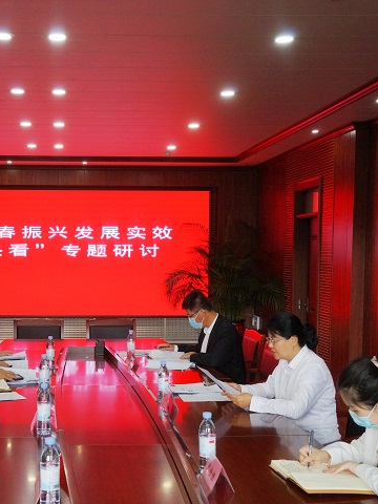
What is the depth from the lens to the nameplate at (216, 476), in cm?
258.0
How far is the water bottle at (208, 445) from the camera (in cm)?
275.0
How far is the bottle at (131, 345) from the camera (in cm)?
570.0
